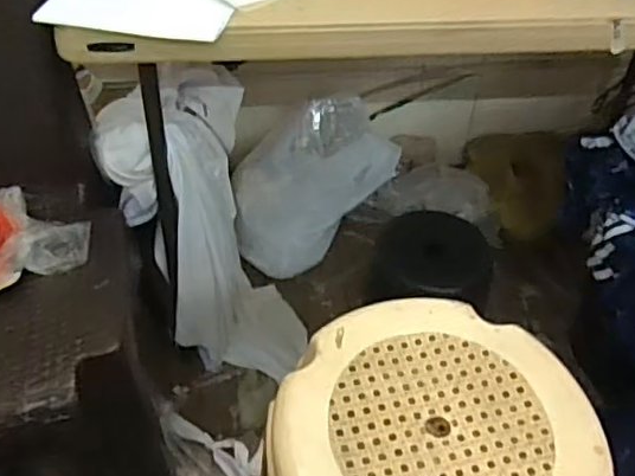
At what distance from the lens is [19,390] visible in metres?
0.761

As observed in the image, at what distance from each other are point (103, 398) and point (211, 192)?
14.84 inches

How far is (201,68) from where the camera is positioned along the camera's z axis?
1128mm

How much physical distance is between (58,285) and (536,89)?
1.162 m

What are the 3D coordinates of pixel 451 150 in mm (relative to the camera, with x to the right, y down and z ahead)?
(334, -218, 1645)

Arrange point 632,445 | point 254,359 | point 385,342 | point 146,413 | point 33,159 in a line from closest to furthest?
1. point 385,342
2. point 146,413
3. point 33,159
4. point 632,445
5. point 254,359

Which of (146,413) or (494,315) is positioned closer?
(146,413)

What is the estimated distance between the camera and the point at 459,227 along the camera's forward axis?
1354 mm

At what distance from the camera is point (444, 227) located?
53.37 inches

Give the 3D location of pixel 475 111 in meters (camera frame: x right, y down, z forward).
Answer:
(0.383, -0.306, 1.595)

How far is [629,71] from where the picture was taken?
1.496 meters

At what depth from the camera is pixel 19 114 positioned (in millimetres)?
930

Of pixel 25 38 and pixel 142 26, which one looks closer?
pixel 142 26

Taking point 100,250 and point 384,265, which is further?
point 384,265

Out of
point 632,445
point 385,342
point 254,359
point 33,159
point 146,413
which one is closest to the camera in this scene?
point 385,342

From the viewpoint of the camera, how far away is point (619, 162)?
101.7 cm

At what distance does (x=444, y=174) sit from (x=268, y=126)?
428 mm

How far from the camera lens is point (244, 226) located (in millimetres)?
1376

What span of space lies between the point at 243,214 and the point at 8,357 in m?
0.643

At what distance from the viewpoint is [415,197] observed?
1.553 meters

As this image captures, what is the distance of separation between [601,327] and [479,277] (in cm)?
26.8

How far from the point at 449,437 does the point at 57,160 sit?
671 mm

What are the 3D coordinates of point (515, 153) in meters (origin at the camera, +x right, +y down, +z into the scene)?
(0.473, -0.203, 1.578)
